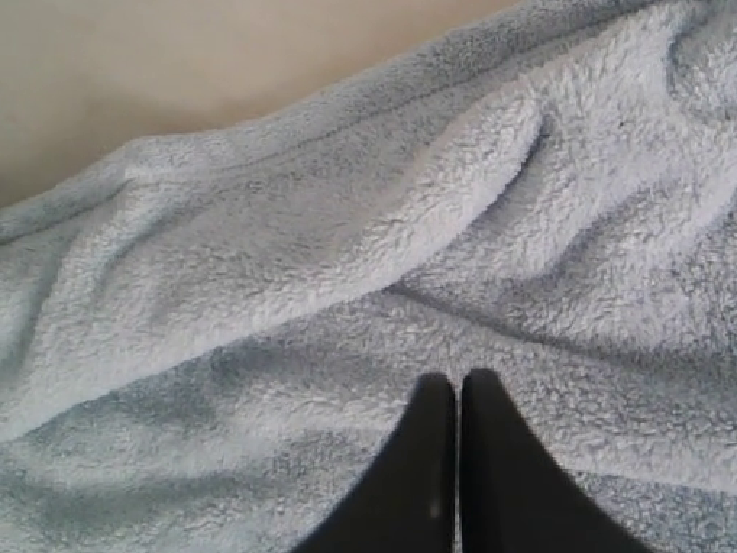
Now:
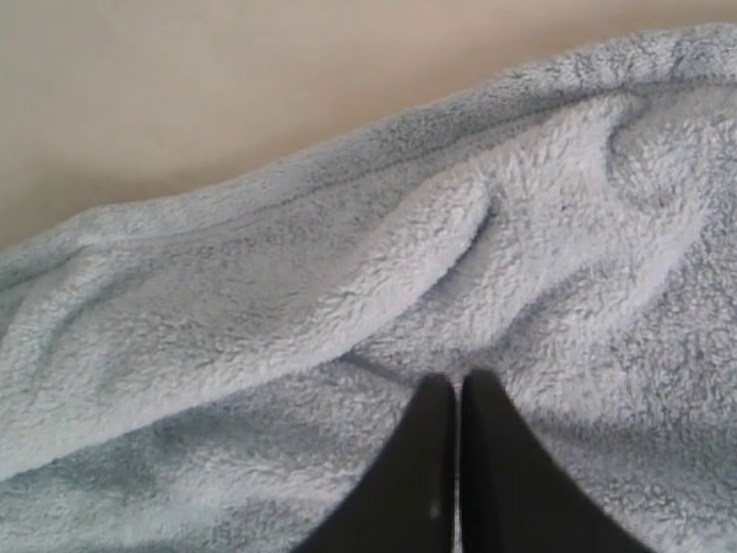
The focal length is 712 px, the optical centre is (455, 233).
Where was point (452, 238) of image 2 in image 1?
[502, 161]
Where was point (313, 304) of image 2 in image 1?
[360, 233]
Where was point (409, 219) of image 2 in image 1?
[456, 142]
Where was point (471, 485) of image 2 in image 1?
on the gripper
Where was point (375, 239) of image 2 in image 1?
[422, 165]
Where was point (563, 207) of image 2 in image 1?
[621, 124]
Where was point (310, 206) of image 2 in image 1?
[355, 137]
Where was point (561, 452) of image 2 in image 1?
[620, 379]
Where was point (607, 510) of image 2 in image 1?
[670, 435]
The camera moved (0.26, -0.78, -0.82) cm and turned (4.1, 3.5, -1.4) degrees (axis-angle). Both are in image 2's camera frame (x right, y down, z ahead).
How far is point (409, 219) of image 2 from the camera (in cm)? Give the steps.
Same point in image 1: (456, 142)
Lens distortion: small
Corrected for the turn = (456, 142) rotated by (-4.1, -3.5, 1.4) degrees = (414, 193)
Disparity in y = 193 - 219 = -26 px
Pixels from centre = 193 - 233 = -40 px
Depth = (focal length * move down - pixels from centre * move ahead) / disparity = (712 * (-0.78) - (-40) * (-0.82)) / (-26) = (-555.36 - 32.8) / (-26) = -588.16 / (-26) = 22.6 cm
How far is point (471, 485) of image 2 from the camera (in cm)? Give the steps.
Same point in image 1: it moves with the camera, so can't triangulate
Depth: about 9.1 cm
